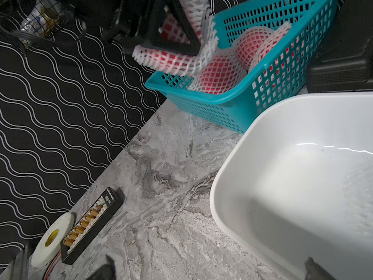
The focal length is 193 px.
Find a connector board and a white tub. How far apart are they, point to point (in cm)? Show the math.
Connector board: pixel (91, 223), depth ≈ 38.3 cm
White tub: pixel (216, 188), depth ≈ 20.0 cm
Offset in the image plane ≈ 25.8 cm
Depth offset = 38.3 - 20.0 = 18.3 cm
Distance = √(offset in the image plane² + depth offset²) = √(25.8² + 18.3²) = 31.6 cm
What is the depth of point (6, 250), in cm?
50.8
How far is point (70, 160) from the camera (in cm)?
56.1
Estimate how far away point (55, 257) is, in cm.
41.2
